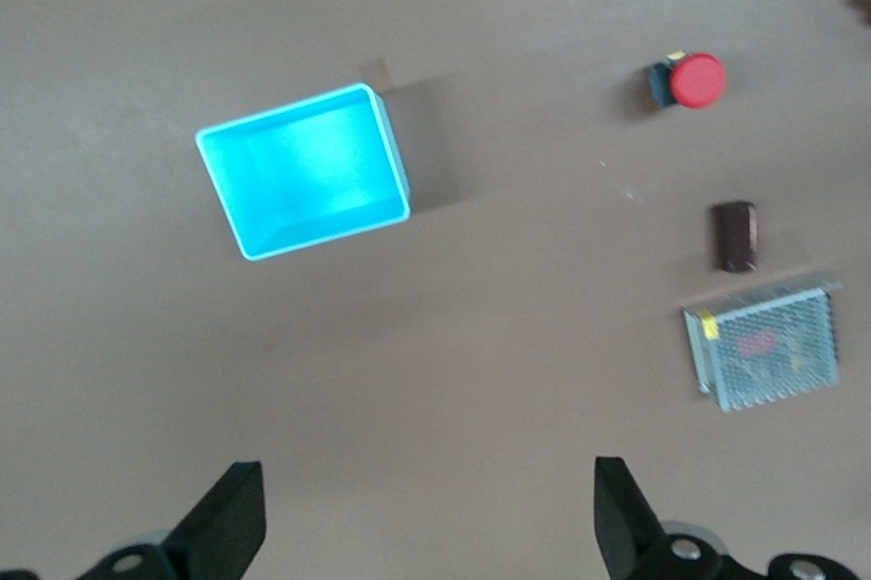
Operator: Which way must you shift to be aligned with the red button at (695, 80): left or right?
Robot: right
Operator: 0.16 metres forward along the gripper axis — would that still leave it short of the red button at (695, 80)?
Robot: yep
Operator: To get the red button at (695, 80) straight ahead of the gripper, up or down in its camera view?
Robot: up
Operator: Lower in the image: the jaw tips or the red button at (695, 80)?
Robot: the jaw tips
